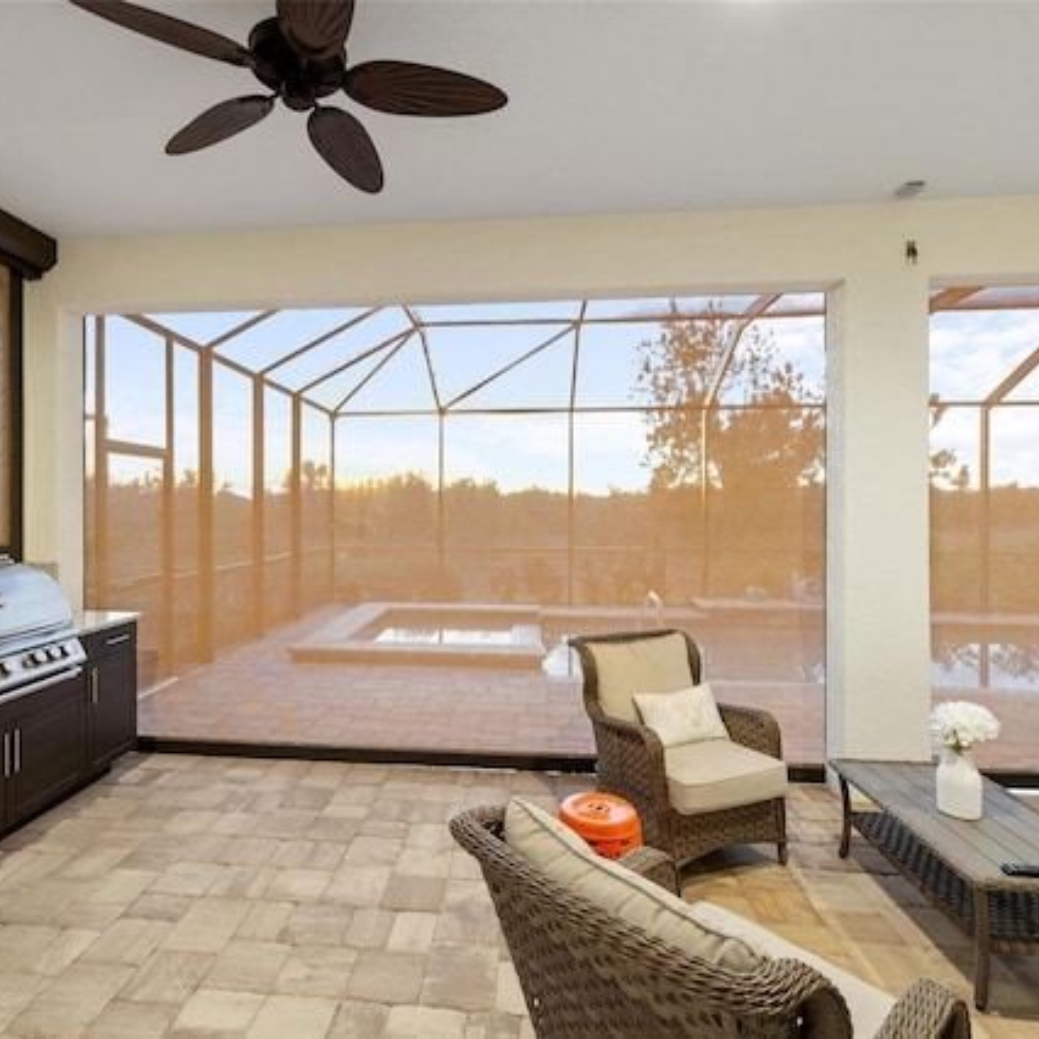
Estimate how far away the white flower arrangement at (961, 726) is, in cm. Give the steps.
Endpoints: (930, 726), (1000, 726)
Actual size ≈ 24.6 cm
Apparent size = 1000 − 930 = 70 px
Focal length ≈ 690 px
Depth = focal length × actual size / apparent size = 690 × 24.6 / 70 = 242.5 cm
